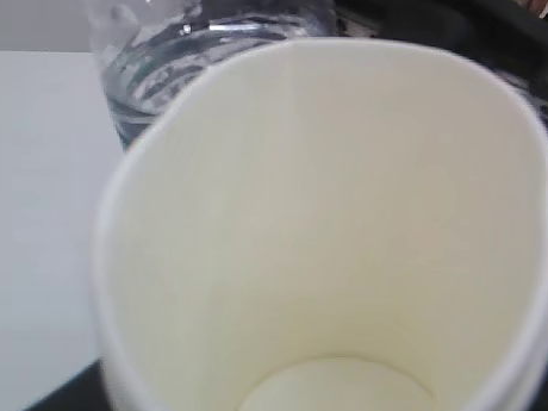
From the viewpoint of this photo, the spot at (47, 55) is 70 cm away.
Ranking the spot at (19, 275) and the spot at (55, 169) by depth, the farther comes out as the spot at (55, 169).
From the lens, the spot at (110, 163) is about 53 cm away.
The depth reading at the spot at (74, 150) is 54 cm.
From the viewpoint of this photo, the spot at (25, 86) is 64 cm away.
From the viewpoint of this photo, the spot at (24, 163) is 53 cm away.
